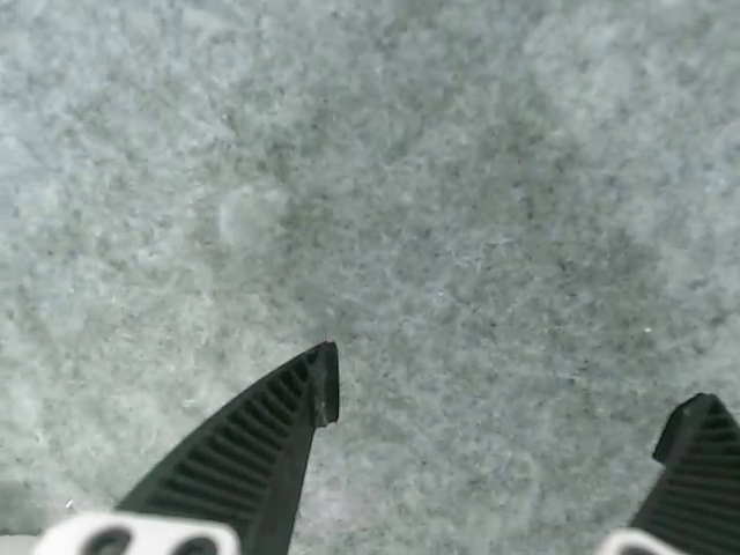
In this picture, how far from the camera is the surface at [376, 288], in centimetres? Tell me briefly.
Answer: In camera coordinates, the surface at [376, 288] has a depth of 12.5cm.
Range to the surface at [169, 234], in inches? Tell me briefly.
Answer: The z-distance from the camera to the surface at [169, 234] is 5.1in.
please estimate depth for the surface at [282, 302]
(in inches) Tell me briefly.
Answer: The surface at [282, 302] is at a depth of 5.1in.
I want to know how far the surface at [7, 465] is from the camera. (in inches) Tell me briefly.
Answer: From the lens, the surface at [7, 465] is about 5.8in away.
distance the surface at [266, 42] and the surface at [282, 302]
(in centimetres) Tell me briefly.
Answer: Between the surface at [266, 42] and the surface at [282, 302], the distance is 6.0cm.
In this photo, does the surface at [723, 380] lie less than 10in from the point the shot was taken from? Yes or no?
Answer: yes
